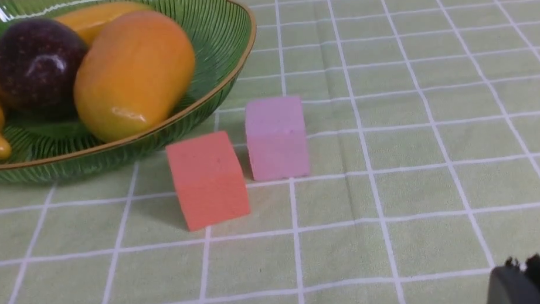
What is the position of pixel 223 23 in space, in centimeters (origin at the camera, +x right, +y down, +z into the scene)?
(-3.7, -10.3, 43.4)

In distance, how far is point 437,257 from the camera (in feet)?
0.933

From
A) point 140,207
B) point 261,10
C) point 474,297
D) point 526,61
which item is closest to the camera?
point 474,297

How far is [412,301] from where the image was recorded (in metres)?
0.266

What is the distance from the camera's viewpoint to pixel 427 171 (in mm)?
335

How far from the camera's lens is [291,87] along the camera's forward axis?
41.6cm

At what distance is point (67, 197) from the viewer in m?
0.344

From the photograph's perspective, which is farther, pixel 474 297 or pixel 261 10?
pixel 261 10

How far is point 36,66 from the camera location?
359 mm

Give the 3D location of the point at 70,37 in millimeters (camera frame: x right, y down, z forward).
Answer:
(-136, -78, 377)

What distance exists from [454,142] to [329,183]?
9.3 cm

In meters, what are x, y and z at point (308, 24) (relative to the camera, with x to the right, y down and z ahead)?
(0.036, -0.117, 0.490)

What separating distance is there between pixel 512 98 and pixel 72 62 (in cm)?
31.0

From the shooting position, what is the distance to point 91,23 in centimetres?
43.5

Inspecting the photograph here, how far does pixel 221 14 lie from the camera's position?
1.438 feet

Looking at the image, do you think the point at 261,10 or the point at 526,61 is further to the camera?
the point at 261,10

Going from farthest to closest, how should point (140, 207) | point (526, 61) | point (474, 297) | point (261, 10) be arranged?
point (261, 10), point (526, 61), point (140, 207), point (474, 297)

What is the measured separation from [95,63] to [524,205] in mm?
276

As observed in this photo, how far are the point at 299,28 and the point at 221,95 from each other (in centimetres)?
15.7

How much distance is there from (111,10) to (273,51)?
13.5 cm

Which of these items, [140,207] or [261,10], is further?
[261,10]

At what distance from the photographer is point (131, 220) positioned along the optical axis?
1.065 ft

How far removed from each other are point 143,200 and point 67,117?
0.330 feet
